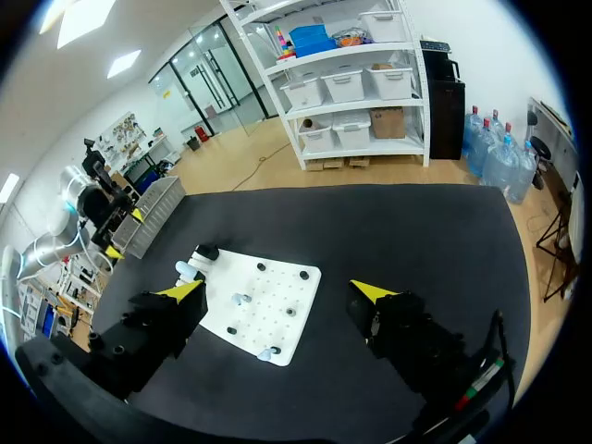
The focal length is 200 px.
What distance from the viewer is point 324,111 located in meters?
1.300

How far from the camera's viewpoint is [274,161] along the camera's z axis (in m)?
2.160

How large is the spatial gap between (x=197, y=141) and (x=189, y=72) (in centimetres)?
160.1

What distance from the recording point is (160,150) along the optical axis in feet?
11.642

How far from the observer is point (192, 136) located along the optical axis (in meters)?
4.082

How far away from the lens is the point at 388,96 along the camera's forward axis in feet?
3.254

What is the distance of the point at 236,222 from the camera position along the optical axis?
17.63 inches

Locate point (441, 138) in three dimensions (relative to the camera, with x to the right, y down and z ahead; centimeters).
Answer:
(125.6, -62.0, 109.0)

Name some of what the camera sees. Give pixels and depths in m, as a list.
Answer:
- box (153, 213): 0.554 m
- board (278, 319): 0.255 m

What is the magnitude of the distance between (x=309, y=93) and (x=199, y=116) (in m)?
3.422

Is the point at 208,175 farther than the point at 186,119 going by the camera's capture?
No

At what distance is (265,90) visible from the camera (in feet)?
9.909

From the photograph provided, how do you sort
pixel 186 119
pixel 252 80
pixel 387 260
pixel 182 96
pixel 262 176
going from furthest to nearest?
1. pixel 186 119
2. pixel 182 96
3. pixel 252 80
4. pixel 262 176
5. pixel 387 260

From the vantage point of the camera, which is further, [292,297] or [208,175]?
[208,175]

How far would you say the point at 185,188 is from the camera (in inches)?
103.62

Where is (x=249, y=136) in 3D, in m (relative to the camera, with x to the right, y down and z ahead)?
(-0.581, -1.324, 3.043)

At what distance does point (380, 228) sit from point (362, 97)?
1.248m

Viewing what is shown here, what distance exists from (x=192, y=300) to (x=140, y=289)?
52.6 cm
